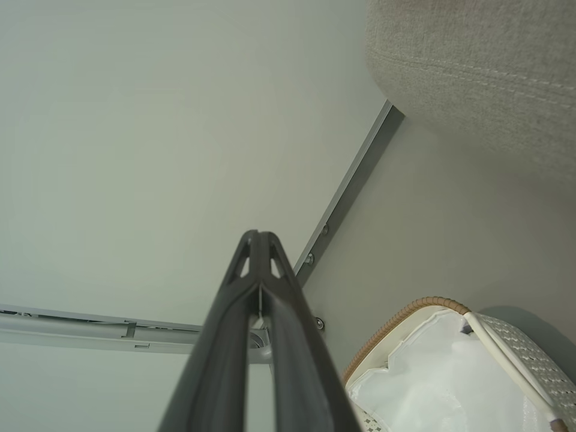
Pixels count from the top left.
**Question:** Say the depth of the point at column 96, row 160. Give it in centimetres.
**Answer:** 54.9 centimetres, roughly.

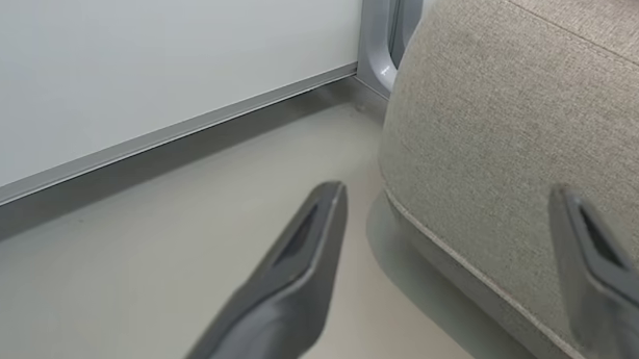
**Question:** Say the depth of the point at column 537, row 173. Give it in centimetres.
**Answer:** 31.6 centimetres, roughly.

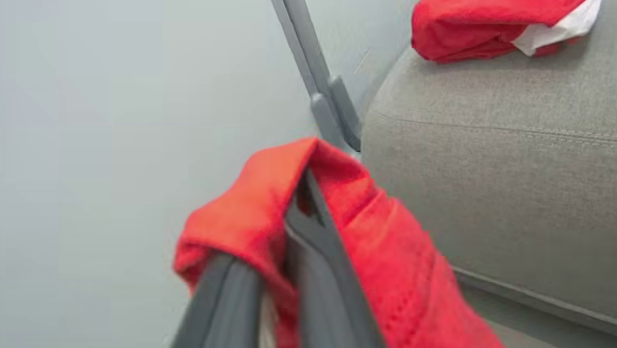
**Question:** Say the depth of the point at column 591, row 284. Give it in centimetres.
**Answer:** 42.5 centimetres, roughly.

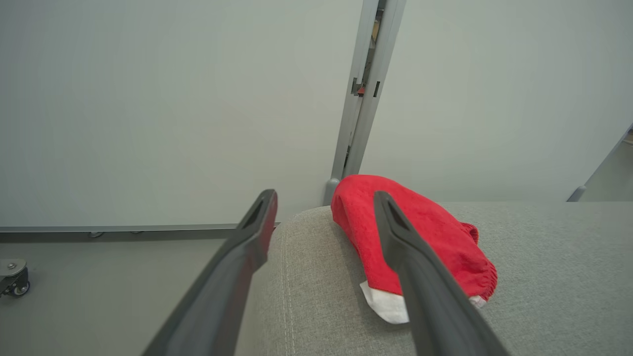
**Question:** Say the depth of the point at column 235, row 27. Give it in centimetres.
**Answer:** 44.0 centimetres, roughly.

